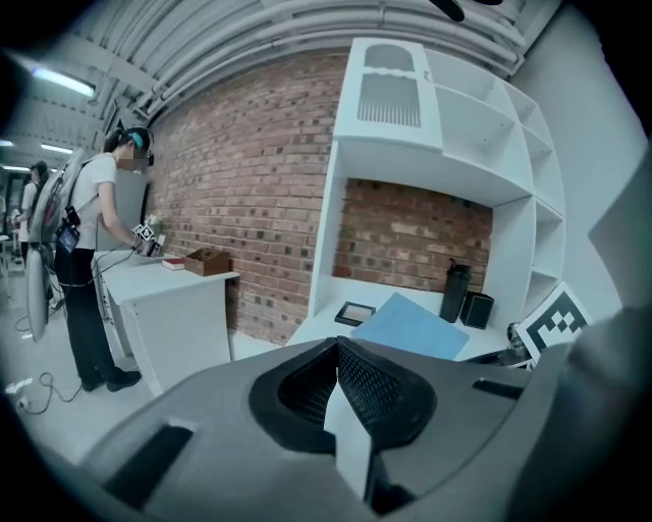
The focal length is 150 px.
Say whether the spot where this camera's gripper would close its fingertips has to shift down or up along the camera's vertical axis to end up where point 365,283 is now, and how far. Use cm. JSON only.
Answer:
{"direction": "down", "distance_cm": 4.2}

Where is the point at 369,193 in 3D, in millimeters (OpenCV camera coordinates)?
(172, -297, 642)

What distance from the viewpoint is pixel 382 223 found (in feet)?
2.110

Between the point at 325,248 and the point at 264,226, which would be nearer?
the point at 325,248

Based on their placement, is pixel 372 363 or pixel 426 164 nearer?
pixel 372 363

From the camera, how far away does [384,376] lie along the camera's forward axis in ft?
0.200

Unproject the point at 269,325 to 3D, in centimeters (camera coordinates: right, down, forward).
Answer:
(-33.5, 36.0, 77.7)

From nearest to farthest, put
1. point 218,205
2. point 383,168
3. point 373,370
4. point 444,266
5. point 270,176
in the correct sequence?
point 373,370
point 383,168
point 444,266
point 270,176
point 218,205

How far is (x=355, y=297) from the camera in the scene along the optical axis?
23.95 inches

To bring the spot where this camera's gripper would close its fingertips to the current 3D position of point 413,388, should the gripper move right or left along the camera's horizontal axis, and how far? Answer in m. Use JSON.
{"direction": "right", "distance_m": 0.026}

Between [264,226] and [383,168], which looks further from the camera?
[264,226]

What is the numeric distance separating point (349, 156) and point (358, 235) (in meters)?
0.324

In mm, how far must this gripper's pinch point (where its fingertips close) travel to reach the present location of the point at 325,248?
332

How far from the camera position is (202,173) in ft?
2.644

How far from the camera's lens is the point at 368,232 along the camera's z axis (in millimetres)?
657

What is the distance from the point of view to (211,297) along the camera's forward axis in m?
0.620

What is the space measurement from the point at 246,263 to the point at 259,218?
0.827 feet

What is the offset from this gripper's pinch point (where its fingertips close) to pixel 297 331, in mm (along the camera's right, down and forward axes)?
(-84, 114, 228)

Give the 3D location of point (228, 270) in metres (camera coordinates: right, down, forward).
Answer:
(-0.587, 0.061, 0.796)

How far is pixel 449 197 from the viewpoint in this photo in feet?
1.886

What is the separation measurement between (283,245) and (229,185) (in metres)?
0.526

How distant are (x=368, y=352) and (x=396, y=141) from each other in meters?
0.458

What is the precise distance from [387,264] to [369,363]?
0.625 m

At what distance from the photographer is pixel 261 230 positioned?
74.6 cm

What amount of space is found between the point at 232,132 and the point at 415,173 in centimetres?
112.8

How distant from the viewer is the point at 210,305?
2.019 feet

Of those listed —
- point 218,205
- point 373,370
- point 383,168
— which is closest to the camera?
point 373,370
